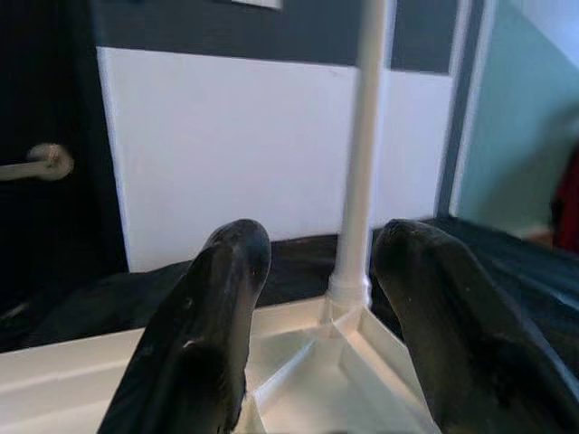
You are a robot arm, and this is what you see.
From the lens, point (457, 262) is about 2.8 inches away.
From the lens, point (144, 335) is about 2.6 inches away.
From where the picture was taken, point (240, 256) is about 3.1 inches away.
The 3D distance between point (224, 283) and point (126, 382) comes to 0.9 inches.
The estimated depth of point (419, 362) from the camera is 3.1 inches.
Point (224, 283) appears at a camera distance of 2.8 inches.
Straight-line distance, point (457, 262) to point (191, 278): 2.0 inches.
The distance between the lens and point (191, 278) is 2.8 inches.
